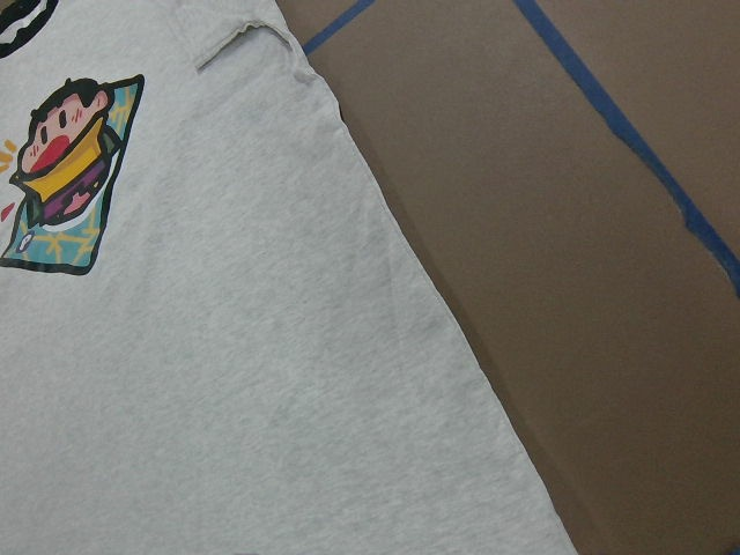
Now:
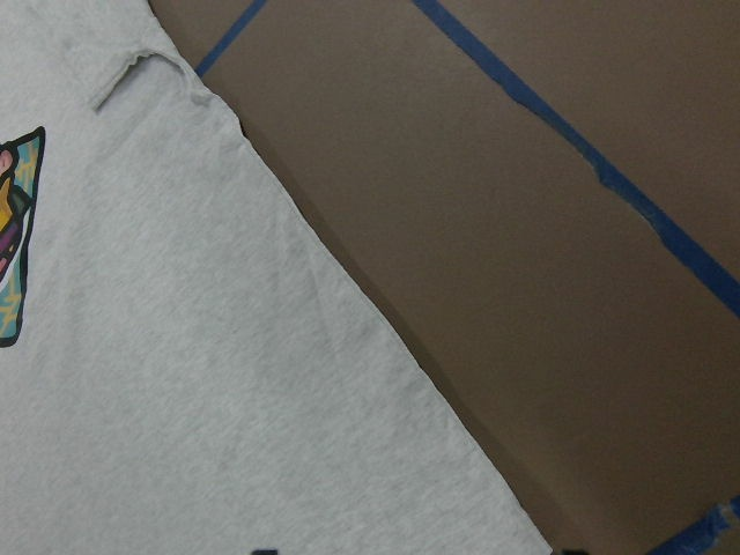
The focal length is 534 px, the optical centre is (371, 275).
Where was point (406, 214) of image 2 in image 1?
[489, 222]
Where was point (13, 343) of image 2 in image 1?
[85, 273]
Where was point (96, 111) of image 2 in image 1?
[198, 70]
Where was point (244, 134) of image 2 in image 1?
[342, 119]
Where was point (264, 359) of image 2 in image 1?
[328, 332]
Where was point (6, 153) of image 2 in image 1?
[102, 93]
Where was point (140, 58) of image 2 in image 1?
[250, 27]
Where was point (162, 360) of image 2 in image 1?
[229, 315]
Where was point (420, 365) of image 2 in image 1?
[480, 366]
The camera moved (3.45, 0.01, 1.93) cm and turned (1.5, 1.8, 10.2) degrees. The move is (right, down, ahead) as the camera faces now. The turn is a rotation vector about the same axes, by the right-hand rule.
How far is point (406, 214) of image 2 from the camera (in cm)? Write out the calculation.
Match in image 1: (489, 222)
Lens distortion: small
With the camera's turn undone = (489, 222) rotated by (-1.5, -1.8, -10.2) degrees = (461, 218)
Parallax in x = 461 − 406 = 55 px
Pixels from centre = 461 − 371 = 90 px
Depth = (focal length × move right − pixels from centre × move ahead) ÷ parallax = (534 × 3.45 − 90 × 1.93) ÷ 55 = (1842.3 − 173.7) ÷ 55 = 1668.6 ÷ 55 = 30.3 cm
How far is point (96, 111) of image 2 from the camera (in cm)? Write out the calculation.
Match in image 1: (198, 70)
Lens distortion: small
With the camera's turn undone = (198, 70) rotated by (-1.5, -1.8, -10.2) degrees = (148, 119)
Parallax in x = 148 − 96 = 52 px
Pixels from centre = 148 − 371 = -223 px
Depth = (focal length × move right − pixels from centre × move ahead) ÷ parallax = (534 × 3.45 − (-223) × 1.93) ÷ 52 = (1842.3 − (-430.39)) ÷ 52 = 2272.69 ÷ 52 = 43.7 cm
